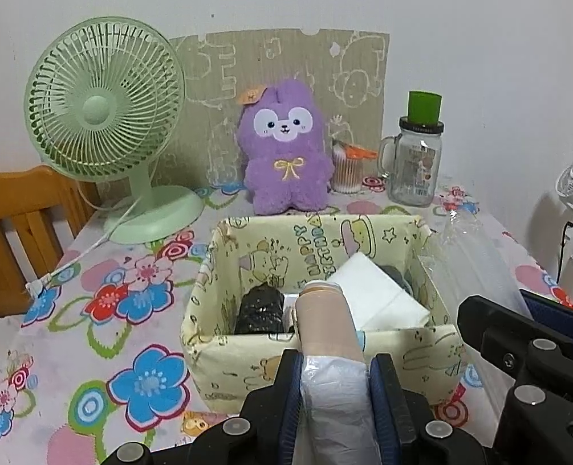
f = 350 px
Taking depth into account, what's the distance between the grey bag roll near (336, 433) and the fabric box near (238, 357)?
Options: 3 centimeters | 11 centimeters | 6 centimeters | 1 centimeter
11 centimeters
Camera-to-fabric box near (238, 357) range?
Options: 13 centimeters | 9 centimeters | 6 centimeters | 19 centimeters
19 centimeters
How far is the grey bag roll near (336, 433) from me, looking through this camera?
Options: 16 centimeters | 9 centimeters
9 centimeters
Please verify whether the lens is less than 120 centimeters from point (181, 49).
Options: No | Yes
Yes
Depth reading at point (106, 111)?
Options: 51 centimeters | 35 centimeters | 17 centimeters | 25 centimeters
35 centimeters
